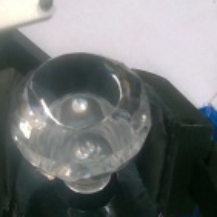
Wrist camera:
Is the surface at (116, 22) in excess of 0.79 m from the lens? Nope
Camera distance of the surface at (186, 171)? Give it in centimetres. About 8.0 cm
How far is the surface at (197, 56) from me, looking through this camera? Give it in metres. About 0.381 m
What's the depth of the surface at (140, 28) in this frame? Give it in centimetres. About 41.0 cm
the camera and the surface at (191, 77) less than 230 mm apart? Nope
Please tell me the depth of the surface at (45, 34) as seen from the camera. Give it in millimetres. About 385 mm
